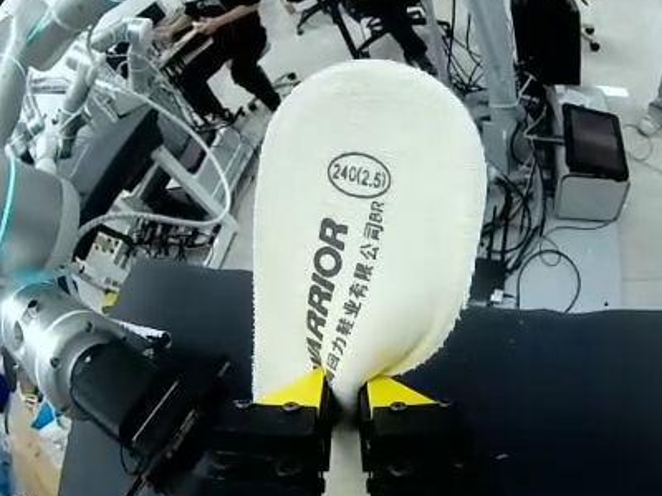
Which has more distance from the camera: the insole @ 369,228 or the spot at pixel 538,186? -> the spot at pixel 538,186
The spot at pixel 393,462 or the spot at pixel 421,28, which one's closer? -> the spot at pixel 393,462
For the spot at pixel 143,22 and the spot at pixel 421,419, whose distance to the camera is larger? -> the spot at pixel 143,22
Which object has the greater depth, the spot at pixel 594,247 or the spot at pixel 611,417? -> the spot at pixel 594,247
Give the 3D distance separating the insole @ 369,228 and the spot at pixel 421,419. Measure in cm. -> 5.2 centimetres
